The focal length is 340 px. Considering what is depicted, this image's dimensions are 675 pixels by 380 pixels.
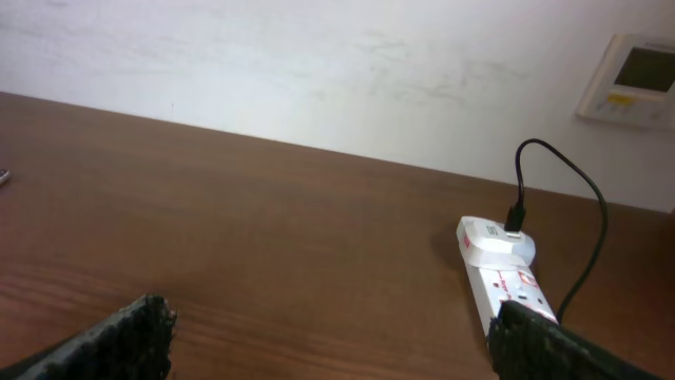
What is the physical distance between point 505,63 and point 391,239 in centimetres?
35.8

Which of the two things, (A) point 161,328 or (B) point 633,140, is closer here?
(A) point 161,328

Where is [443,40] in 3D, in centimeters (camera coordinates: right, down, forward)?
(17.3, -23.5, 53.9)

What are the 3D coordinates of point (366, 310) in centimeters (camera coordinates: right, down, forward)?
(3.0, 11.2, 31.5)

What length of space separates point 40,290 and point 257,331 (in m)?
0.184

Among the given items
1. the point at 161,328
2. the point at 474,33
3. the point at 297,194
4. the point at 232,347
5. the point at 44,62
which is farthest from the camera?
the point at 44,62

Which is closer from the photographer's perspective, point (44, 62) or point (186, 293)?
point (186, 293)

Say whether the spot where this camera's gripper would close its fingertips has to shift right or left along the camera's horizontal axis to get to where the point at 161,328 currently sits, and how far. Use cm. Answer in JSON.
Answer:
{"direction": "left", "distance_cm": 4.6}

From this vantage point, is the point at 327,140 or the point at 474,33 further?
the point at 327,140

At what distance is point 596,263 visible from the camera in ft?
1.469

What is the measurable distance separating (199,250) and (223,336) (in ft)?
0.358

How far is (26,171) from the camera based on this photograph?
43.0cm

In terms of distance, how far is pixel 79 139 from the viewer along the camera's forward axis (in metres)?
0.525

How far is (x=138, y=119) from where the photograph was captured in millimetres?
626

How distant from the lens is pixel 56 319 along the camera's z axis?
262 mm

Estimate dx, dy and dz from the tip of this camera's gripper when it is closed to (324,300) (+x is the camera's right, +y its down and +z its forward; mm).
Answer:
(-9, 69, 224)

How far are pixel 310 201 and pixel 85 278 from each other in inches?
10.26

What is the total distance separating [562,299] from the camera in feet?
1.233

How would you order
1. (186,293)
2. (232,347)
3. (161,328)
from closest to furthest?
(161,328)
(232,347)
(186,293)

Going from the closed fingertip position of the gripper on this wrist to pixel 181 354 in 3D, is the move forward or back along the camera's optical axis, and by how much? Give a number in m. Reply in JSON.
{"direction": "forward", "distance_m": 0.158}

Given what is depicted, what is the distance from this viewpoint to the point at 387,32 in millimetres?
540

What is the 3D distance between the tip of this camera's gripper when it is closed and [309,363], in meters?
0.194

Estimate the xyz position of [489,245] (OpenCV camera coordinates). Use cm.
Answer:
(15.6, 5.7, 34.2)

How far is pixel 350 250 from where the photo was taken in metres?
0.388

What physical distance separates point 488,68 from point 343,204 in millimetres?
332

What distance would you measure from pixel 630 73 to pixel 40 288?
2.642 ft

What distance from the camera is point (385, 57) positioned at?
0.557 metres
